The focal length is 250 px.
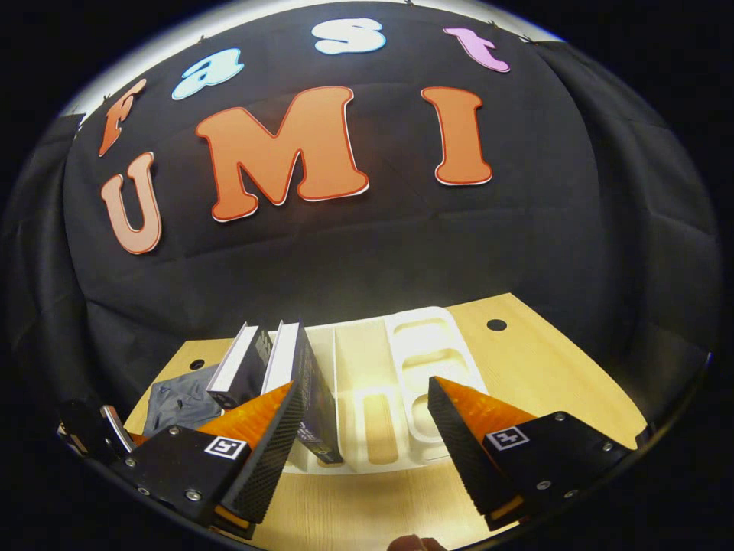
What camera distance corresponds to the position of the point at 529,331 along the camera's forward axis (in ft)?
1.622

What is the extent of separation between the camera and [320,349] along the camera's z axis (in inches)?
15.37

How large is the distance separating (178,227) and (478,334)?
0.808 m

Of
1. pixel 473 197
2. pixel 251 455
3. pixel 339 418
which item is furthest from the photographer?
pixel 473 197

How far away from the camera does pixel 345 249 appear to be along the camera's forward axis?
56.3cm

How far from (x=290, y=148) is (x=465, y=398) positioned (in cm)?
52.5

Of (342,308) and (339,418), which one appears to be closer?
(339,418)

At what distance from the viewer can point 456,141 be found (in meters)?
0.456

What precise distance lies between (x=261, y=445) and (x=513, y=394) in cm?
44.8

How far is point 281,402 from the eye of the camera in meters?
0.111

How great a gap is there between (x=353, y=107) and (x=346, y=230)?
31.9cm

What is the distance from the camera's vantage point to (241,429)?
0.257 ft

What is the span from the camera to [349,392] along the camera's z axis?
415mm

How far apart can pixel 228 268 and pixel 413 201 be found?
0.484 meters

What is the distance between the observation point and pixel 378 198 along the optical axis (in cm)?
50.8

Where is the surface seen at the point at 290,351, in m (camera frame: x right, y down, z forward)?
(-0.083, 0.095, 0.247)

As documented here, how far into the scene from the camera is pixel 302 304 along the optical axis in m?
0.630

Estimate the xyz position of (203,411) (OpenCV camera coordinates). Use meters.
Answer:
(-0.338, 0.322, 0.347)

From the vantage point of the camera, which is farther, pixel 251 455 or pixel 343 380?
pixel 343 380

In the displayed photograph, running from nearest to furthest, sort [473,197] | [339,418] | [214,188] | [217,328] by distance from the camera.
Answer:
[339,418], [214,188], [473,197], [217,328]

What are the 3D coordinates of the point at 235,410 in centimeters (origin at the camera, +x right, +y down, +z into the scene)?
(-6.7, 7.9, 9.5)

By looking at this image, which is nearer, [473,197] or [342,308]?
[473,197]

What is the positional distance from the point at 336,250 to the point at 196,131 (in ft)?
1.611
